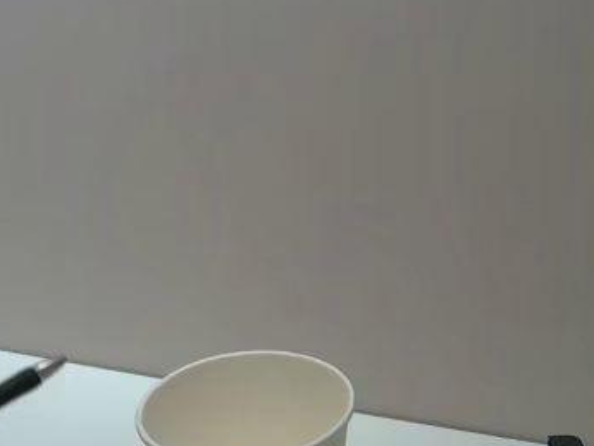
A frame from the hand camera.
| viewer distance to the surface at (71,324) | 22 inches |
| measured depth of the surface at (243,92) | 17 inches |
| the surface at (548,133) compared to the surface at (198,68), nearer | the surface at (548,133) |
| farther from camera (the surface at (112,138) vs the surface at (520,319)) | the surface at (112,138) |
| depth of the surface at (419,157) | 15 inches |
